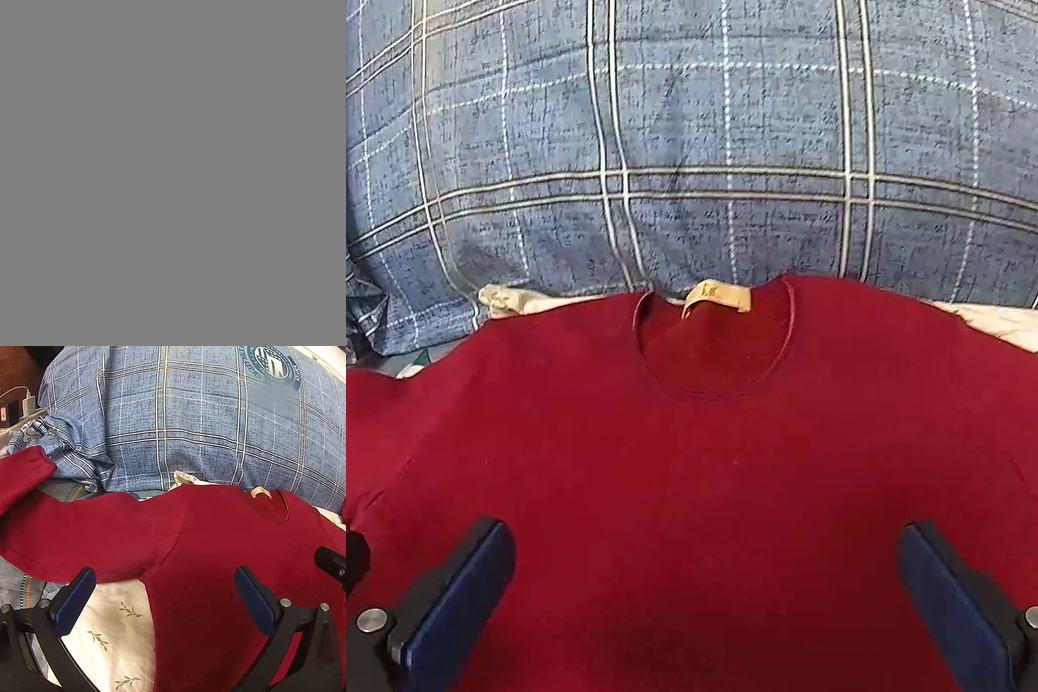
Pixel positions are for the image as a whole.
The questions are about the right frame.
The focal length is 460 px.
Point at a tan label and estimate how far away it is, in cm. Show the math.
Position in the image: (717, 295)
Edges: (684, 298), (750, 295)
Span in pixels = sqrt((750 - 684)**2 + (298 - 295)**2) = 66 px
Real span ~ 4.2 cm
Distance = focal length * real span / span in pixels = 460 * 4.2 / 66 = 29.3 cm
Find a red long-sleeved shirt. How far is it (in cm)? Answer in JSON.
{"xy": [694, 474], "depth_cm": 19.3}
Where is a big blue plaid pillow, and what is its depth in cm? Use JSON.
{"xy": [694, 100], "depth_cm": 23.5}
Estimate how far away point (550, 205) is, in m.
0.271
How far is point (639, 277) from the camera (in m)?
0.304
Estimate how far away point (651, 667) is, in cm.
14.4
